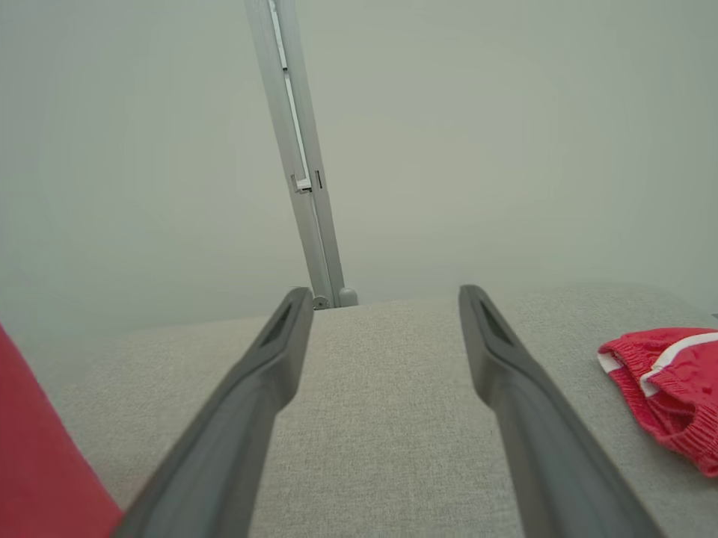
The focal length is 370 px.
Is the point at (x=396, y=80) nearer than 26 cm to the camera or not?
no

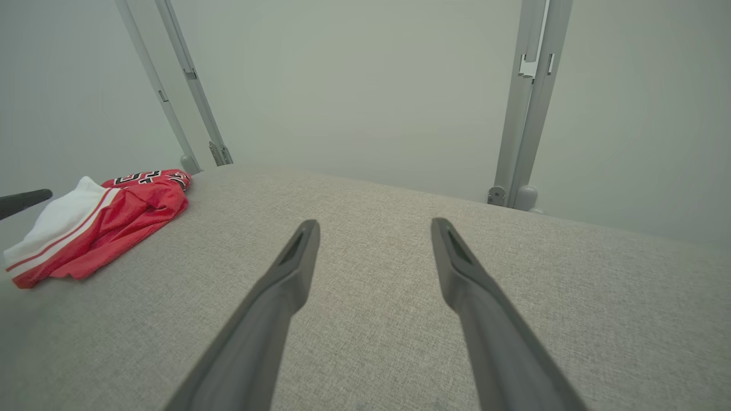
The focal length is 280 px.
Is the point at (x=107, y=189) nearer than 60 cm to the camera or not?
yes

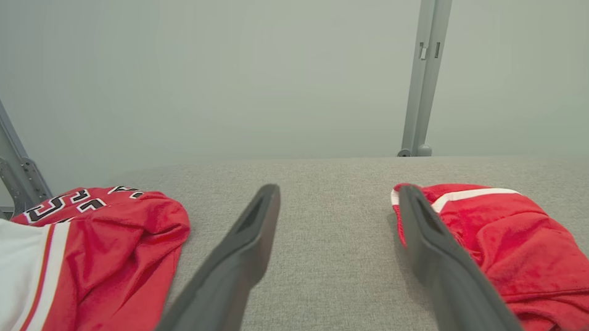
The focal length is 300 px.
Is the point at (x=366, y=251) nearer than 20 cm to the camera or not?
no

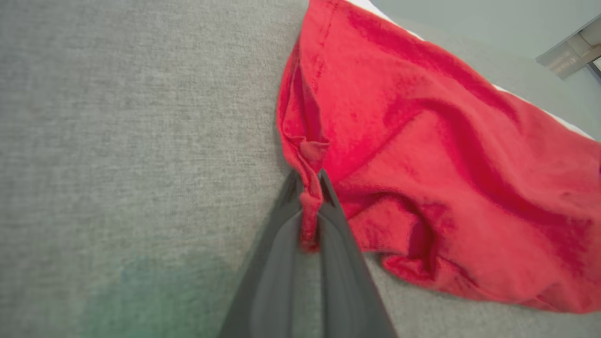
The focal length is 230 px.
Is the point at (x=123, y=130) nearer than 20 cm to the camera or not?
yes

